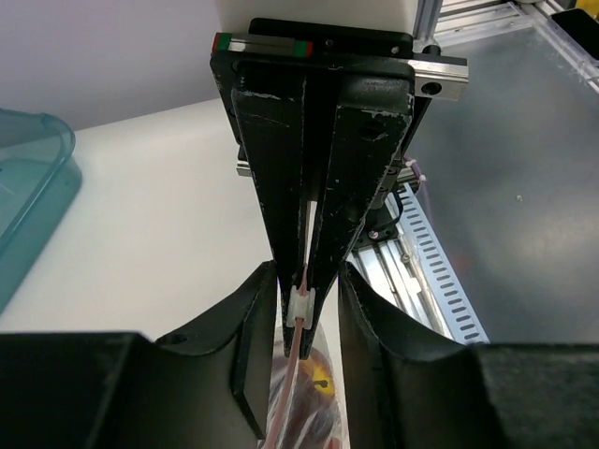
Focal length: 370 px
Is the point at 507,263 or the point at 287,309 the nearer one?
The point at 287,309
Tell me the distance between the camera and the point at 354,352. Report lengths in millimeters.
About 94 mm
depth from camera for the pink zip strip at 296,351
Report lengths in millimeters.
About 151 mm
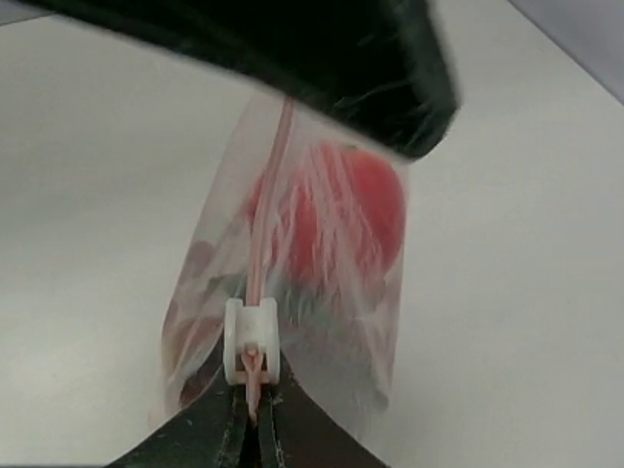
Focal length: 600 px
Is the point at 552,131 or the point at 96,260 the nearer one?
The point at 96,260
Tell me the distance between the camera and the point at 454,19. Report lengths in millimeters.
About 754 mm
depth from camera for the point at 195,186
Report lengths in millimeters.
About 538 mm
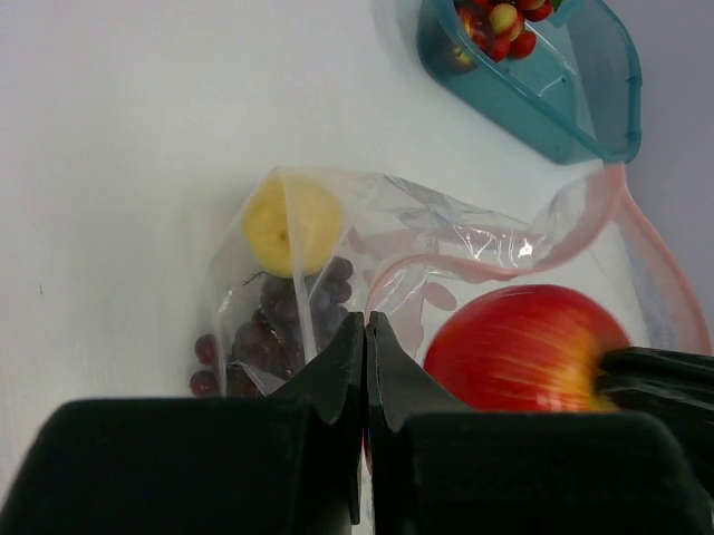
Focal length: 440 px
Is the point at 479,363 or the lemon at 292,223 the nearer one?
The point at 479,363
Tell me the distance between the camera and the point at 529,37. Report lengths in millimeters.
About 582 mm
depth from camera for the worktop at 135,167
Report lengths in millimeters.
About 340 mm
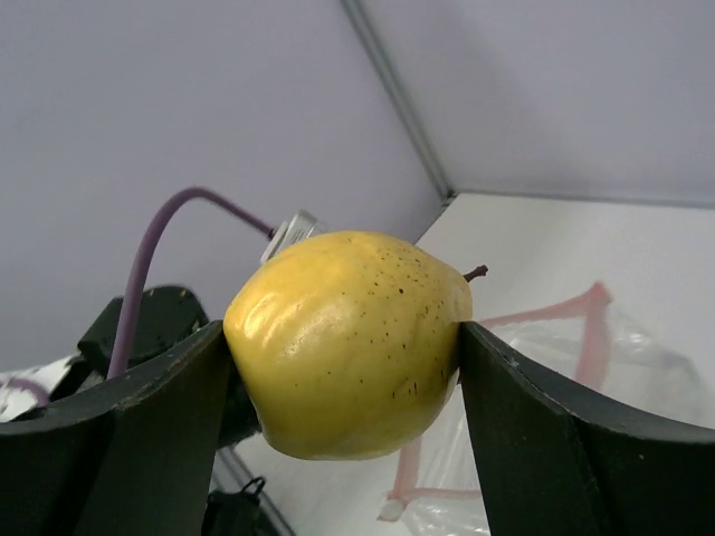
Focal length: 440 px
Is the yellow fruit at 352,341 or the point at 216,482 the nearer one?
The yellow fruit at 352,341
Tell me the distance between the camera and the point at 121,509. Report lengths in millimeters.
About 73 mm
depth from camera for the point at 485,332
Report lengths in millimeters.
About 135 mm
